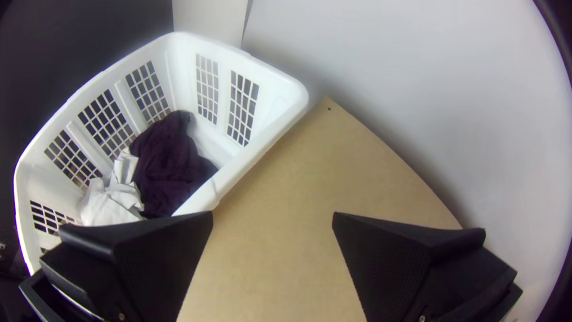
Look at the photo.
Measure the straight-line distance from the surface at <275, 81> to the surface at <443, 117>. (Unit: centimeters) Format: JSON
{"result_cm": 41.6}
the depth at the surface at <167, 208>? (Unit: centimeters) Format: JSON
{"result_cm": 41.6}
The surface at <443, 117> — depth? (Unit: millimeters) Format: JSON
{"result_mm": 365}
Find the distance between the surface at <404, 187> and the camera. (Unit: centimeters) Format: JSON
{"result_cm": 31.4}
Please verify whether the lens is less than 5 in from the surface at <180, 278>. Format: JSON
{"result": true}
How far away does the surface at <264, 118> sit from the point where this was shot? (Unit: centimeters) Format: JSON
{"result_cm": 39.8}
